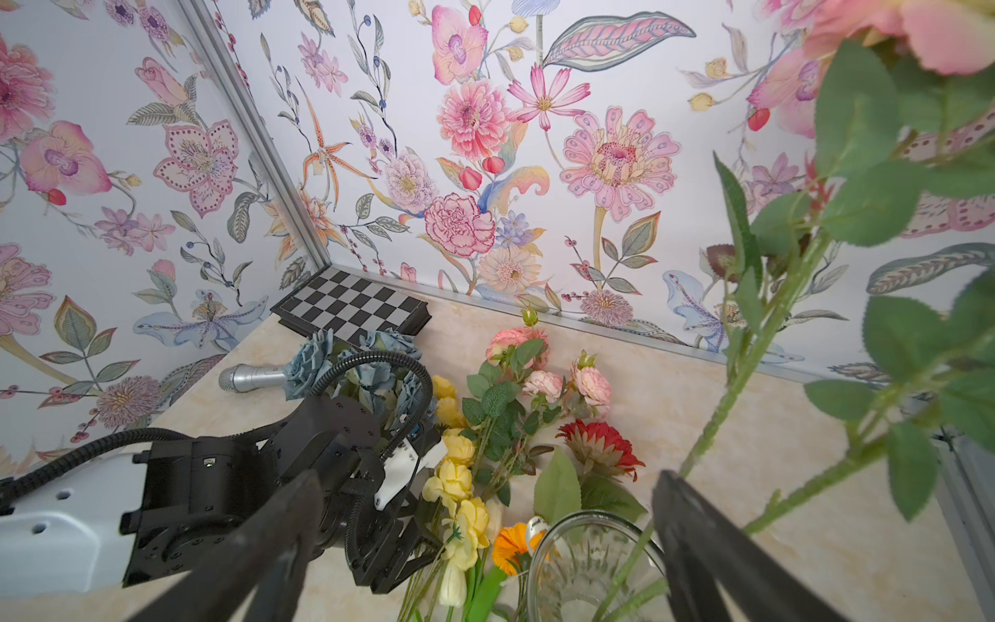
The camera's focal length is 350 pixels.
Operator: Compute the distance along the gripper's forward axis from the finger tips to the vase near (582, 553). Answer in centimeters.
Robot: around 8.9 cm
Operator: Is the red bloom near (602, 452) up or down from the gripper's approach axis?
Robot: down
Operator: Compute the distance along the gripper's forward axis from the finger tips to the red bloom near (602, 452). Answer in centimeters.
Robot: around 24.3 cm
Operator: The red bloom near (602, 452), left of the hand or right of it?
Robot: right
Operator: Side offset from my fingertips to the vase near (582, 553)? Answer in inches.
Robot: 2.7 in to the right
